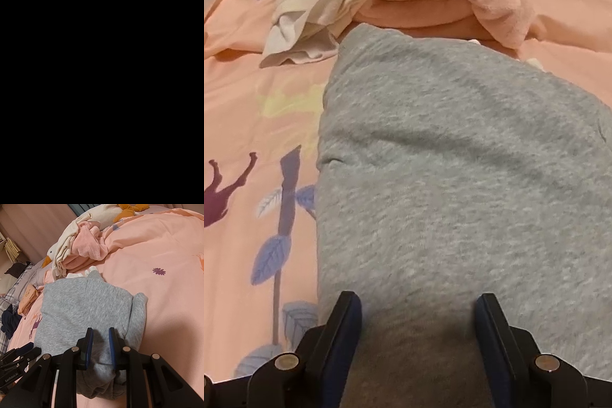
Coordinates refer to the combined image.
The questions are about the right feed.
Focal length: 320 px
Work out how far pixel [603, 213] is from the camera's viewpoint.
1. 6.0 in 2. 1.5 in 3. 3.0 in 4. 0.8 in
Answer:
1
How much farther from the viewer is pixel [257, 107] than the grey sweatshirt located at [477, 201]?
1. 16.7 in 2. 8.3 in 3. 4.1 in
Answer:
3
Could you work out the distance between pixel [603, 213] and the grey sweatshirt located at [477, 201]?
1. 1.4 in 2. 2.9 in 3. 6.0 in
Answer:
2
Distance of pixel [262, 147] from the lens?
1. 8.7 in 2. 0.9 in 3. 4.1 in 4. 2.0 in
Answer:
1
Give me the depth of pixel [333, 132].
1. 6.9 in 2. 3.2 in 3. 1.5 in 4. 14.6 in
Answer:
1
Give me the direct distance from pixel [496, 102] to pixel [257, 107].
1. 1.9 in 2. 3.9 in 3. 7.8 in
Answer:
3
